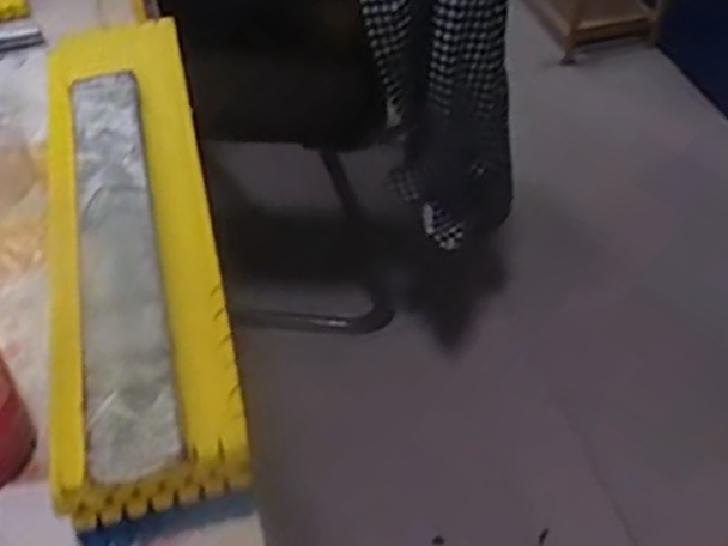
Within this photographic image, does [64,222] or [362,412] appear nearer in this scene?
[64,222]

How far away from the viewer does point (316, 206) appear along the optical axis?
1532 millimetres

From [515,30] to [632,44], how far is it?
249mm

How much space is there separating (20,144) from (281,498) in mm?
880

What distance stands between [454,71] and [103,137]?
0.57 m

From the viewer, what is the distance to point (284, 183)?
163.1 cm

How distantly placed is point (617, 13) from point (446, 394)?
930 mm

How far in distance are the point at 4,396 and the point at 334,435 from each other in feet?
3.38

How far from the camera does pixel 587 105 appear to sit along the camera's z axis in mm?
1840

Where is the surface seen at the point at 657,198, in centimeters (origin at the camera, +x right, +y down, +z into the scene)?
(54.0, -14.3, 161.4)

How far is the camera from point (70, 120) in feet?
1.73

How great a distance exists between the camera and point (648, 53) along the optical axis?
1.80 m

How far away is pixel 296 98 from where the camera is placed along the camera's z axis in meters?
1.08

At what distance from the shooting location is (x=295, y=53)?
1022mm

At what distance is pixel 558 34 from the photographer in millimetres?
1858

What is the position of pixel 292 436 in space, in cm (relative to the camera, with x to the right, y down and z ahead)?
(-11.5, 25.2, 140.8)

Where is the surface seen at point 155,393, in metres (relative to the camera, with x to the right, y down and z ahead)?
(-0.092, 0.052, 0.386)

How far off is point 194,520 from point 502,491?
101.8 cm

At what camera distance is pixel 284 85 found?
106.4 cm
